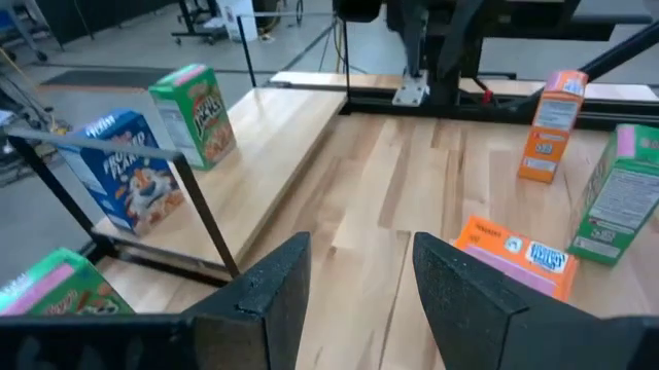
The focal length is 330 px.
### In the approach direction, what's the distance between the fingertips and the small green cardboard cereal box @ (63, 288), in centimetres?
10 cm

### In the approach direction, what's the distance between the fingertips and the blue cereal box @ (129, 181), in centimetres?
23 cm

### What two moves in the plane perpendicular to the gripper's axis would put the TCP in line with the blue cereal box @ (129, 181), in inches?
left: 9 in / down: 2 in

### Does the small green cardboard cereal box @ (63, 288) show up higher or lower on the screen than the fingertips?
lower

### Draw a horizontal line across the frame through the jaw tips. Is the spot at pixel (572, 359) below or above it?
below

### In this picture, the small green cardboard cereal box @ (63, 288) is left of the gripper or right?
left

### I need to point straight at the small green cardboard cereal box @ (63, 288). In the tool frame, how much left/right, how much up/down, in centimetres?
left: 21 cm / down: 9 cm

